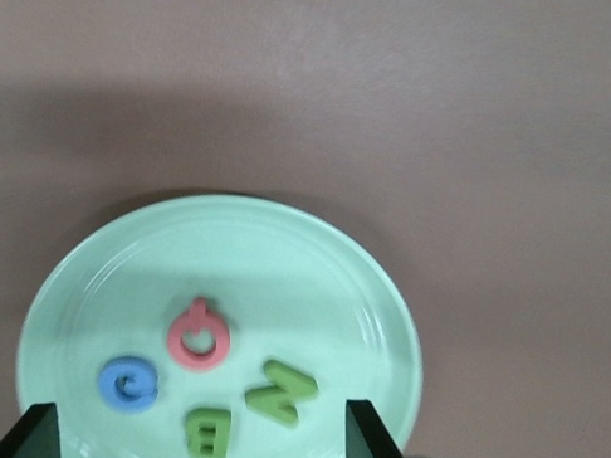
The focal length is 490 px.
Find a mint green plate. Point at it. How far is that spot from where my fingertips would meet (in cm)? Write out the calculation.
Where the fingertips would meet: pixel (202, 409), depth ≈ 16.4 cm
Mint green plate: pixel (304, 300), depth ≈ 25.2 cm
Ahead = object depth − fingertip depth = 25.2 − 16.4 = 8.8 cm
Right of the fingertips ≈ 4.7 cm
Down from the fingertips ≈ -2.5 cm
Distance = √(ahead² + right² + down²) = √(8.8² + 4.7² + (-2.5)²) = 10.3 cm
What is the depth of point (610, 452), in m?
0.281
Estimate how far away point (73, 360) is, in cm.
25.7
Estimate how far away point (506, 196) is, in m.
0.240
